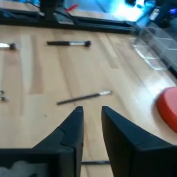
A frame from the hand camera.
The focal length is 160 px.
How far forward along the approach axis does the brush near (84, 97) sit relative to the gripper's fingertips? About 8.9in.
